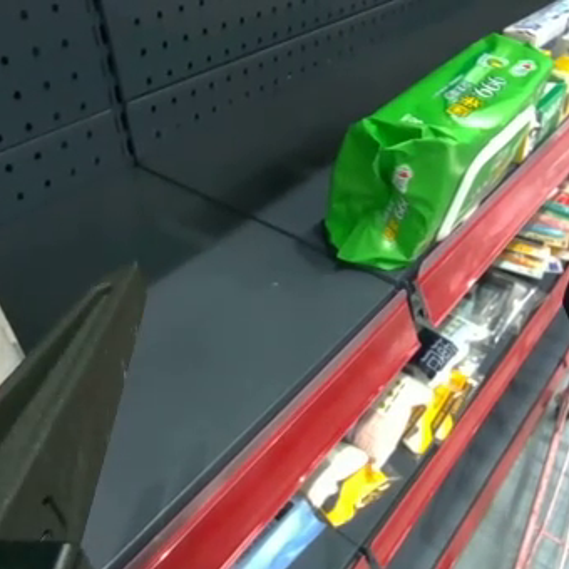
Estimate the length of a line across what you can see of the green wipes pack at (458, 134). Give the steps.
Real span ≈ 20.0 cm
Endpoints: (329, 233), (551, 64)
Span in pixels = sqrt((551 - 329)^2 + (233 - 64)^2) = 279 px
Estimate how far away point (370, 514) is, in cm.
69.1
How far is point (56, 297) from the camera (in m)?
0.383
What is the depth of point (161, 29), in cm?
49.5
